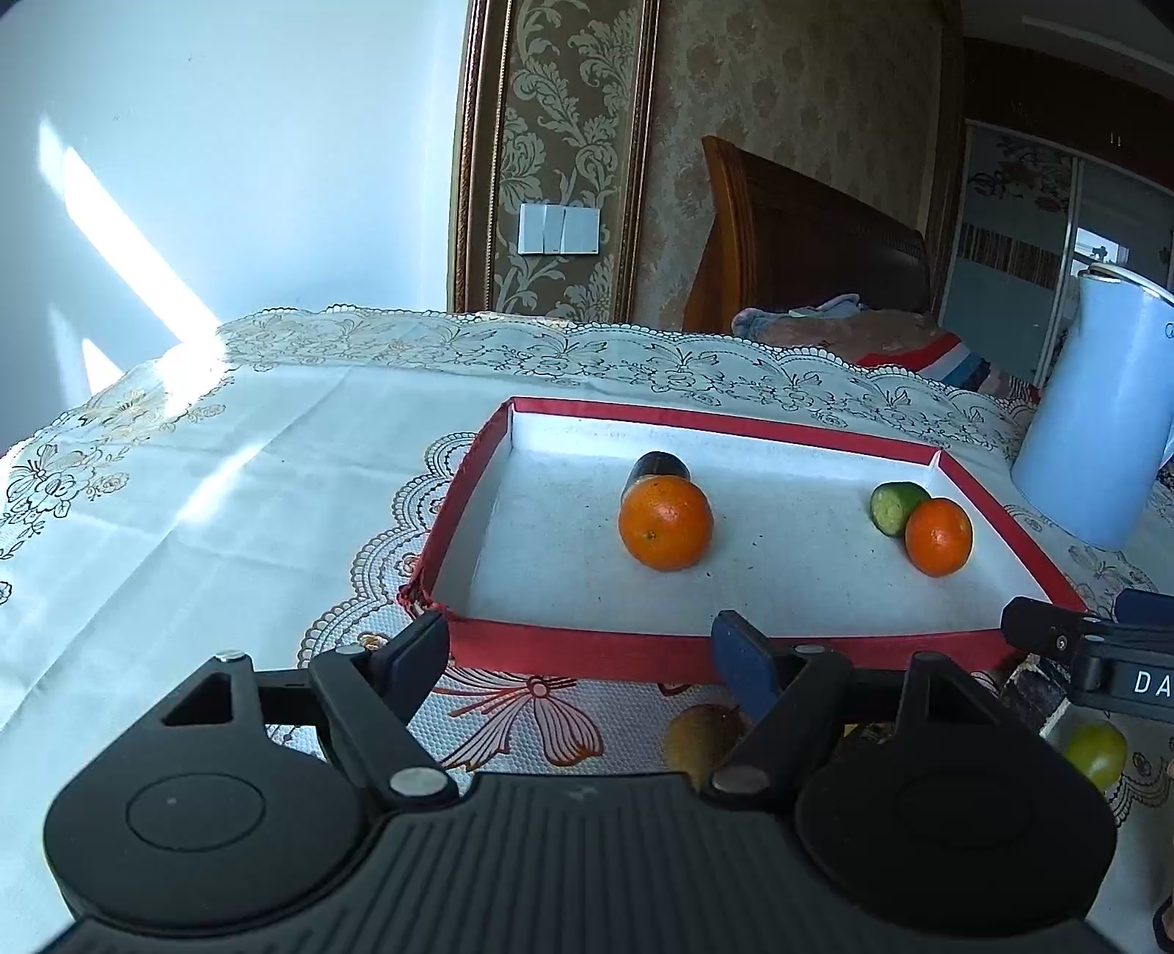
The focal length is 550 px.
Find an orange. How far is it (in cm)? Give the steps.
Pixel: (666, 521)
Endpoints: (665, 475), (665, 570)
Size in the image = 570 - 475 = 95 px
Physical size ≈ 4.3 cm
Distance = focal length × physical size / size in the image = 550 × 4.3 / 95 = 24.9 cm
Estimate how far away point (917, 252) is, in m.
2.02
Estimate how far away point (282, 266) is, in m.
0.70
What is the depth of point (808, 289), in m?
1.37
